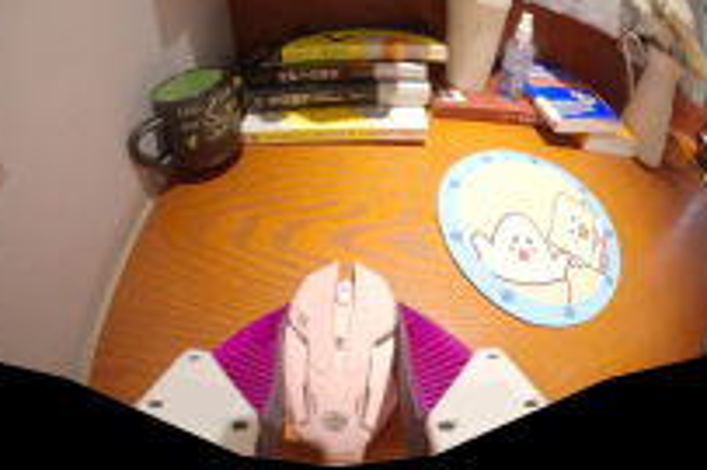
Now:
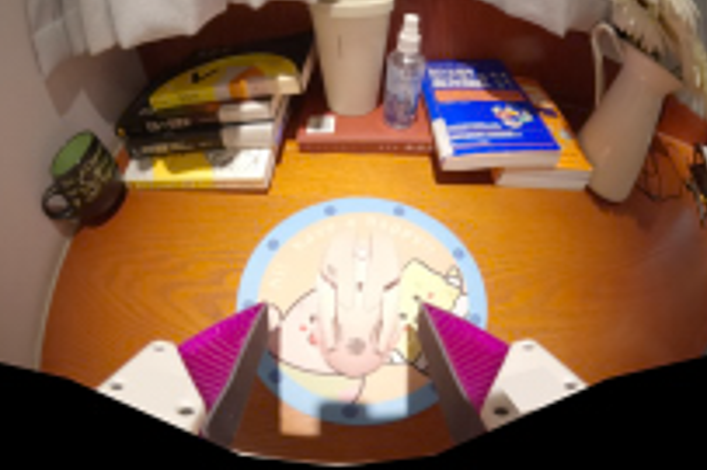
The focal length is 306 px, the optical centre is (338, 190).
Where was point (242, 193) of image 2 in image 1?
[398, 146]
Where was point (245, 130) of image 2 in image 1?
[403, 87]
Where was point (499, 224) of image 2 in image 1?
[595, 174]
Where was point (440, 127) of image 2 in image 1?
[543, 101]
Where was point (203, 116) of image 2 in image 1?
[356, 69]
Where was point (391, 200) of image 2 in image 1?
[526, 153]
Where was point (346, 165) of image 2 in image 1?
[479, 129]
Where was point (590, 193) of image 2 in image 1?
[635, 160]
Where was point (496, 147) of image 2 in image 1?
[586, 116]
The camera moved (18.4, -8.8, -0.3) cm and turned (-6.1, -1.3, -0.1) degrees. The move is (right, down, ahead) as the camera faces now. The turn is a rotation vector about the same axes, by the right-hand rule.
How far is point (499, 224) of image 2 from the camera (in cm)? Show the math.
Same point in image 1: (595, 174)
Lens distortion: too large to triangulate
Estimated depth ≈ 29.0 cm
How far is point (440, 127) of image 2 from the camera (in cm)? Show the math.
Same point in image 1: (543, 101)
Lens distortion: too large to triangulate
Estimated depth ≈ 32.4 cm
